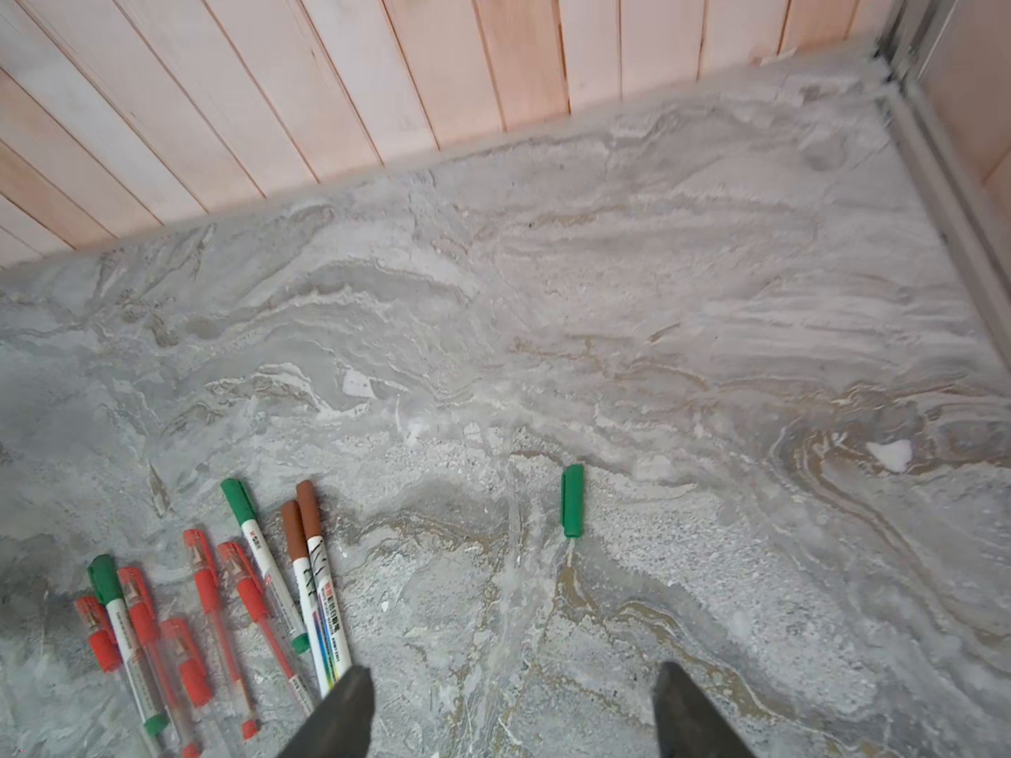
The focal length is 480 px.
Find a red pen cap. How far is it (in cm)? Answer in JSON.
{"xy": [176, 629], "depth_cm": 33.1}
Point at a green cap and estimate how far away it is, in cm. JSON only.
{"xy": [233, 486], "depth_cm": 36.1}
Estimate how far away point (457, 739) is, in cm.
27.0
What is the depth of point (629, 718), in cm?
25.3
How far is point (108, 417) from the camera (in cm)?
43.8
